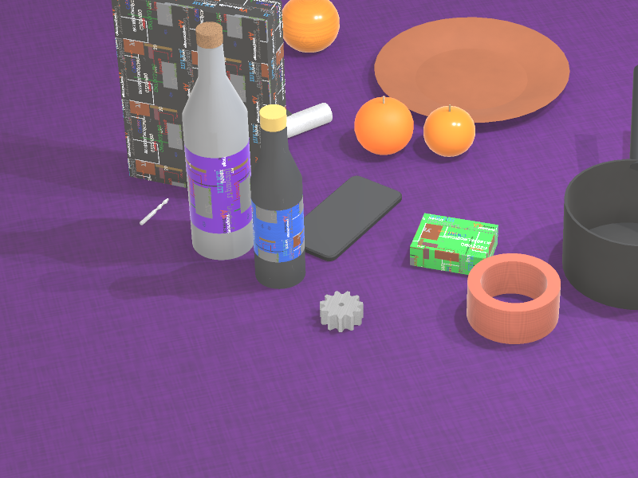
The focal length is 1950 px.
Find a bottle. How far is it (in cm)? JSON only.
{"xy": [277, 206], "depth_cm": 222.4}
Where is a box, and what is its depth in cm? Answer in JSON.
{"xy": [452, 244], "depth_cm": 230.9}
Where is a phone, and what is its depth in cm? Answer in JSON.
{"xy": [347, 217], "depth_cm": 239.2}
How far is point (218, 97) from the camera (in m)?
2.222
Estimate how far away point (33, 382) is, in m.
2.177
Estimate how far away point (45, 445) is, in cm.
209.6
